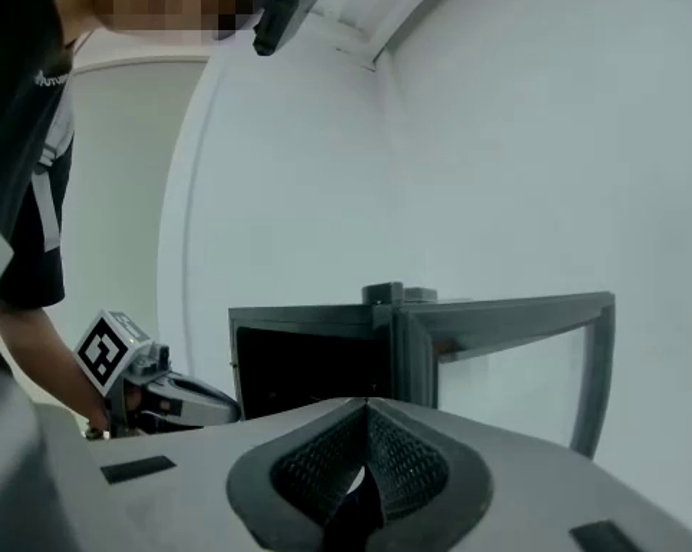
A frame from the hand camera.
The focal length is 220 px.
As seen in the photo, which lies farther from the camera: pixel <501, 136> or pixel <365, 178>?
=> Pixel <365, 178>
How far does pixel <262, 238> sit from pixel <329, 187>?
=> Approximately 0.39 meters
From this vantage point, how far off is pixel <329, 187>?
=> Approximately 0.96 meters
Quick one: pixel <280, 168> or pixel <484, 306>, which is farther out from the camera?
=> Pixel <280, 168>
Estimate how far pixel <365, 178> lies from pixel <484, 306> in the physical scene.
=> Approximately 1.06 meters
What is the distance between the camera and pixel <262, 238>?
=> Approximately 0.82 meters
What is the Euclidean distance between pixel <254, 129> and pixel <280, 168>?
=> Approximately 0.23 meters
distance from camera to pixel <254, 129>?
=> Approximately 0.86 meters
